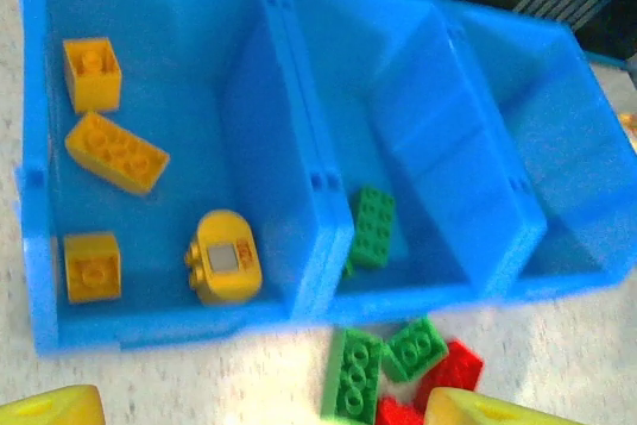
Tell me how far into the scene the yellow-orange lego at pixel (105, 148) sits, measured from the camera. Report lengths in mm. 318 millimetres
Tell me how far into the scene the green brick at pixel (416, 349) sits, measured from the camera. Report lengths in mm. 344 millimetres
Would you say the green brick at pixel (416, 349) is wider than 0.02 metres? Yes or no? yes
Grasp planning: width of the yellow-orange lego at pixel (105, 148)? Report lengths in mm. 36 millimetres
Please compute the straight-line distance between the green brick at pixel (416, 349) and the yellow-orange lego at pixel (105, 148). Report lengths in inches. 10.5 inches
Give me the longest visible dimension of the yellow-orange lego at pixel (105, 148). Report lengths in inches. 2.6 inches
